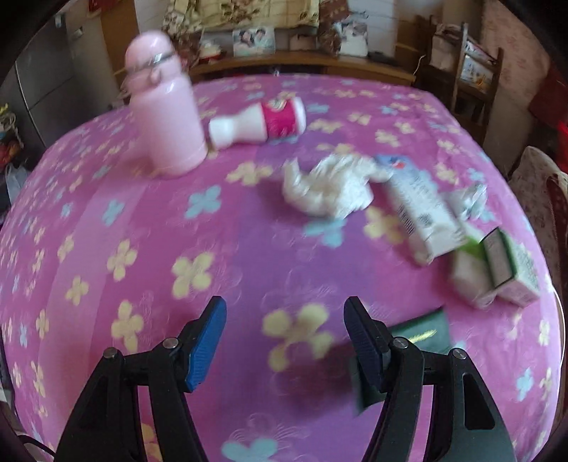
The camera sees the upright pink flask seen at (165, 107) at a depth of 15.2 cm.
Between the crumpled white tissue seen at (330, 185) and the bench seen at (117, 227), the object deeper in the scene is the bench.
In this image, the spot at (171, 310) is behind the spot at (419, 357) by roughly 7.9 cm.
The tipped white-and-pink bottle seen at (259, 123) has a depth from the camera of 21.3 cm.
